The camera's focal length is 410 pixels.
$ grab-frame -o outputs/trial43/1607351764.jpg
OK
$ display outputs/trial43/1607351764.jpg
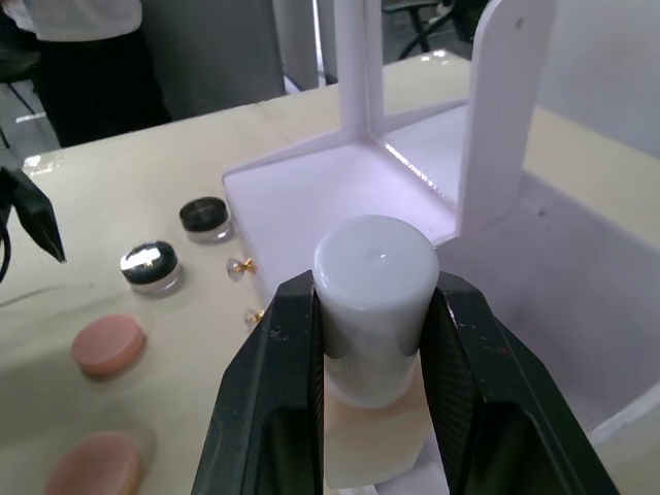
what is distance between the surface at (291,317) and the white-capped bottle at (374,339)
1.9 centimetres.
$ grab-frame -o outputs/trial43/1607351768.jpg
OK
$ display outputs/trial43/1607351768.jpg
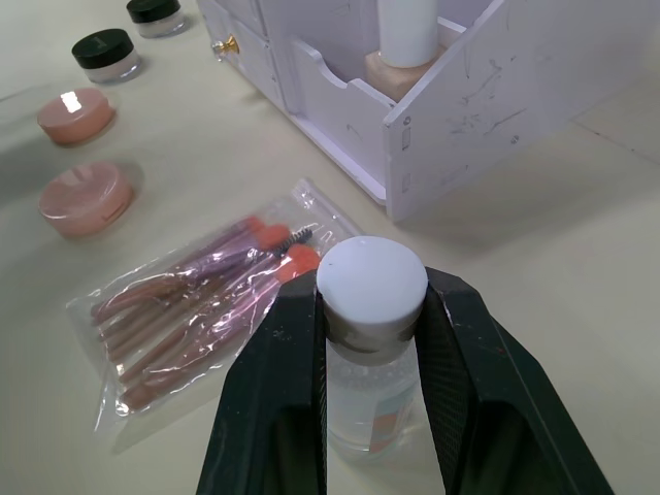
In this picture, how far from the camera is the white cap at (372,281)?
8.2 centimetres.
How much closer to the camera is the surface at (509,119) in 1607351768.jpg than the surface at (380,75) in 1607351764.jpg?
10.3 centimetres.
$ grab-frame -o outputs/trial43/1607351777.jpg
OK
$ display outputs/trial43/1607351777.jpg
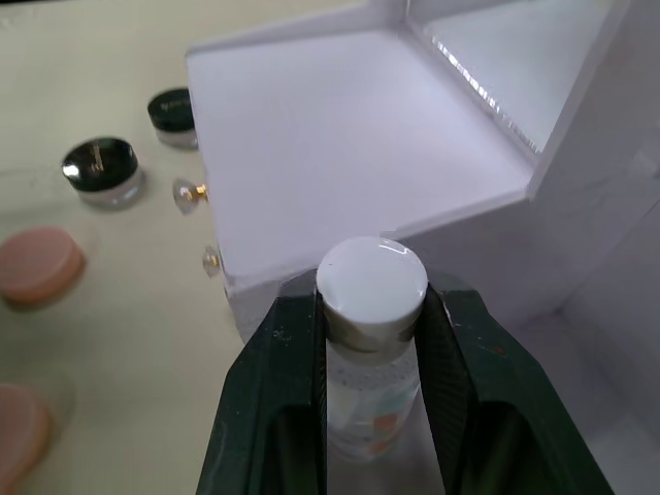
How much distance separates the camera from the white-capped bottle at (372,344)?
8.4 centimetres.
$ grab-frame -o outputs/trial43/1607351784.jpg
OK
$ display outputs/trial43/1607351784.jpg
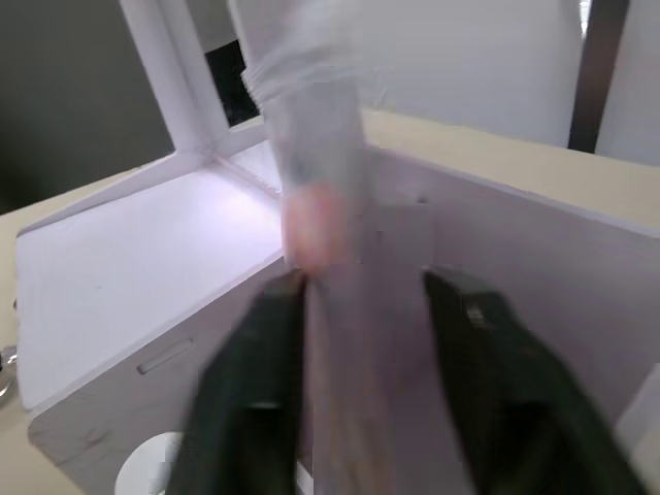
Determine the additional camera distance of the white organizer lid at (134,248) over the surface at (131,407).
6.2 centimetres.
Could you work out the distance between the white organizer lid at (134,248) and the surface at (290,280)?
14.2 centimetres.
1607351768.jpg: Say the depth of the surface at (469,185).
22.8 centimetres.
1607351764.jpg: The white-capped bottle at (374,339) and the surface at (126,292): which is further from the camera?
The surface at (126,292).
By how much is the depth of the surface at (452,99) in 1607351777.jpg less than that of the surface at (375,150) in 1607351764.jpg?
13.5 centimetres.
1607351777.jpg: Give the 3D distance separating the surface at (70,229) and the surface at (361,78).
23.8 centimetres.
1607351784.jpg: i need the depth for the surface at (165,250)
18.9 centimetres.
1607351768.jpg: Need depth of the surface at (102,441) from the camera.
16.8 centimetres.
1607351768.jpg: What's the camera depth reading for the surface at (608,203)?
20.6 centimetres.
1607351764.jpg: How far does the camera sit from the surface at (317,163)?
31.6 centimetres.
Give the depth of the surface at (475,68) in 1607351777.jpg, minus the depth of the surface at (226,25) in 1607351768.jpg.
-10.3 centimetres.
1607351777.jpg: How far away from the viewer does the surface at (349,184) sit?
15.1 centimetres.
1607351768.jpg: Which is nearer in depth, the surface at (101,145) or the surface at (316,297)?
The surface at (316,297).
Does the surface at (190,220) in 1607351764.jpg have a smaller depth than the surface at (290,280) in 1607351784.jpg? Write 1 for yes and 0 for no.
0
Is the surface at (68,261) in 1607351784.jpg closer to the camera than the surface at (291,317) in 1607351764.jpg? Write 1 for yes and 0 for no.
0
